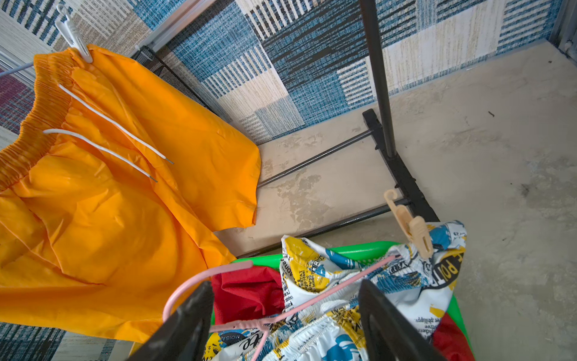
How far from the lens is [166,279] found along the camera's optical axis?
420mm

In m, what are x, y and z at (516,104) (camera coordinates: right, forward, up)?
(0.419, 0.367, 0.125)

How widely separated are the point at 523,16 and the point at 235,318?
766 millimetres

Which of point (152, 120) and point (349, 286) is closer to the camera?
point (349, 286)

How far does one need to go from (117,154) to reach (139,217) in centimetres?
11.2

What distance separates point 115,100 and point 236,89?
0.300 m

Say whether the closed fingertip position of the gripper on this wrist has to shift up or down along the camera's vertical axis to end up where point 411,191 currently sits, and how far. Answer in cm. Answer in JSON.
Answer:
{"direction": "up", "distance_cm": 3.0}

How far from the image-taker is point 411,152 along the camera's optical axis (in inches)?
16.61

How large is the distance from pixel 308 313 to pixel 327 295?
37 millimetres

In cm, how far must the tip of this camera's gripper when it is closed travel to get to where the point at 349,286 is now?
21.1

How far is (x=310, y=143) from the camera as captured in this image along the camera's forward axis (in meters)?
0.588

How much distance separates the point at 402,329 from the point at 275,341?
264 mm

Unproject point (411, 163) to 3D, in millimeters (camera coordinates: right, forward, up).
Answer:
(256, 410, 28)

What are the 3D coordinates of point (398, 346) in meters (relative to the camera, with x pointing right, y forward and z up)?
(0.036, 0.065, -0.050)

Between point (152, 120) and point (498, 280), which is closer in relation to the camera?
point (498, 280)

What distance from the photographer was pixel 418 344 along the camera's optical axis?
0.061 m

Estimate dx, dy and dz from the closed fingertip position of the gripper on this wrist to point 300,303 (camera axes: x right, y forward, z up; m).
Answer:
(0.020, 0.191, -0.113)

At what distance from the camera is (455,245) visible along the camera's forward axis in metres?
0.207

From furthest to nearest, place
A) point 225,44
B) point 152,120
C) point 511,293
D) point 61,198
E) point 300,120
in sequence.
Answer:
point 300,120
point 225,44
point 152,120
point 61,198
point 511,293

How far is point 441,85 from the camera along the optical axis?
1.520 feet

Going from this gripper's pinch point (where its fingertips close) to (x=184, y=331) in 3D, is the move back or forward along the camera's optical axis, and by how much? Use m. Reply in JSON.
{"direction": "back", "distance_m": 0.025}

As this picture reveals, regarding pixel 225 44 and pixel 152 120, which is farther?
pixel 225 44

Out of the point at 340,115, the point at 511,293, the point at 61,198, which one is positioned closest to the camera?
the point at 511,293

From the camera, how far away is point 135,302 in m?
0.354

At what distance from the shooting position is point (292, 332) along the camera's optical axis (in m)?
0.266

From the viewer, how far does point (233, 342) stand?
1.037ft

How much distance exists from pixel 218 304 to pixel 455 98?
609 millimetres
